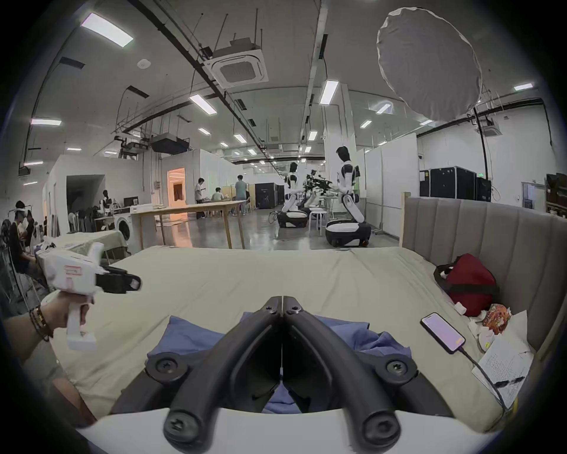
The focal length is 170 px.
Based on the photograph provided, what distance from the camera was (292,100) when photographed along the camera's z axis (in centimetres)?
584.8

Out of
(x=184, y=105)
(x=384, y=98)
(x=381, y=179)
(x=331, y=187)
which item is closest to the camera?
(x=331, y=187)

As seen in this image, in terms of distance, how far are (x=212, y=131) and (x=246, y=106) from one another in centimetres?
236.6

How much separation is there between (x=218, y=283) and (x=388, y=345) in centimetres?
64.6

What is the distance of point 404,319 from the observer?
1.187 feet

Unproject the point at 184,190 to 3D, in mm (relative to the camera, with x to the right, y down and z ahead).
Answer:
(-4507, -1676, 6651)

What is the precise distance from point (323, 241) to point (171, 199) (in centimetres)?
728.6

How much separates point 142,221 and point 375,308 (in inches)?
118.05

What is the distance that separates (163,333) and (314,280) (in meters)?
0.582

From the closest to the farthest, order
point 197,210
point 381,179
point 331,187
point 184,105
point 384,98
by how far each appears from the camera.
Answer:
point 197,210, point 331,187, point 381,179, point 184,105, point 384,98

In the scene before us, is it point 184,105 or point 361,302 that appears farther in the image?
point 184,105

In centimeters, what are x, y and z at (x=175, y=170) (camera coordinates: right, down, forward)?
(-494.9, -261.6, 639.3)

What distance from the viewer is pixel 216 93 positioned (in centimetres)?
315.4

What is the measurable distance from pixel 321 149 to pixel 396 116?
14.100 feet

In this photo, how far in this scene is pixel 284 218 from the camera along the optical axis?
381.7 cm

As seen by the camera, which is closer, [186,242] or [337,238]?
[337,238]

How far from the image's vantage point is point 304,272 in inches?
29.43

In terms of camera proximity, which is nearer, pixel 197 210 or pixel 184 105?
pixel 197 210

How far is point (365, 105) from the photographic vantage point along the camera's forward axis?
5464 millimetres

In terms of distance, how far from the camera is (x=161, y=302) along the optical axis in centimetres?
47.0

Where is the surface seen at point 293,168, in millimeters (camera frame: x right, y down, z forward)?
(221, -1358, 3760)

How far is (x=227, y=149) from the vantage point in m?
7.966

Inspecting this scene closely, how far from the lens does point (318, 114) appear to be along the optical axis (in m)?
6.201
